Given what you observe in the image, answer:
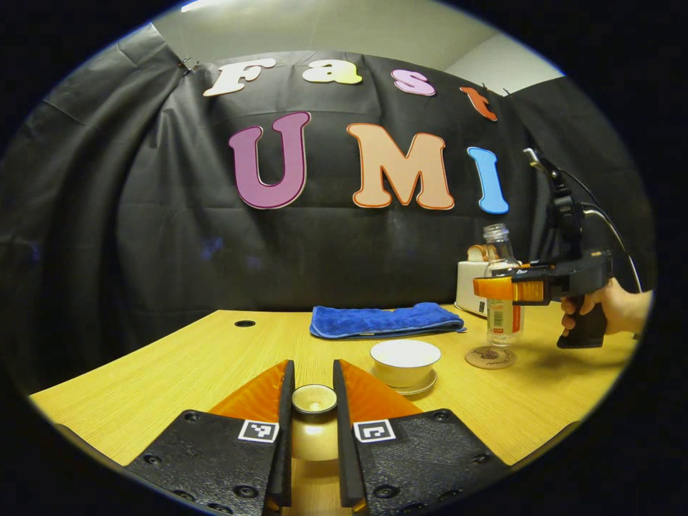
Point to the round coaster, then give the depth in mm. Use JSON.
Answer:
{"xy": [489, 357], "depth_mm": 282}

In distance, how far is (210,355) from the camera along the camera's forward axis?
0.305m

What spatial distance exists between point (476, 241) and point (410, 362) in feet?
2.077

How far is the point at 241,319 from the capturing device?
549 mm

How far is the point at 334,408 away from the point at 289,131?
0.635 meters

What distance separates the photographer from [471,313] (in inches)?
22.57

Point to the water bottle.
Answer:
(503,324)

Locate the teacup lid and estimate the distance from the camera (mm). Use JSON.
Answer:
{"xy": [313, 398], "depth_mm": 100}

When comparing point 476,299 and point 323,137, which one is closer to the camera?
point 476,299

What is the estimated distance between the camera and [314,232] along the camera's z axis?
63.5cm

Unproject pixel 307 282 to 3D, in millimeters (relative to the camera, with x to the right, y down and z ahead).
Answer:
(-106, 81, 651)

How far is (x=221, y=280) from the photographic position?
61.4 centimetres

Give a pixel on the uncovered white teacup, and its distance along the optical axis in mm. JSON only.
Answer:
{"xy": [405, 361], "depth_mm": 224}

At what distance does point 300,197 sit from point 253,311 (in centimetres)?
41.3

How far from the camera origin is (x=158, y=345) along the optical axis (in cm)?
29.0

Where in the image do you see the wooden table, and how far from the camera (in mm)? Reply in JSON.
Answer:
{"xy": [178, 373], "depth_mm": 218}

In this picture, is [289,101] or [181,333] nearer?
[181,333]

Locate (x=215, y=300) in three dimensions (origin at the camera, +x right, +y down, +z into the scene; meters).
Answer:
(-0.392, 0.149, 0.612)

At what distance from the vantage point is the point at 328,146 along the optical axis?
0.611 metres

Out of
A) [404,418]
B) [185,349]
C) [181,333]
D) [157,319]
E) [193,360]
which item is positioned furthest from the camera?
[157,319]

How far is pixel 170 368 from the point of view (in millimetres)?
227
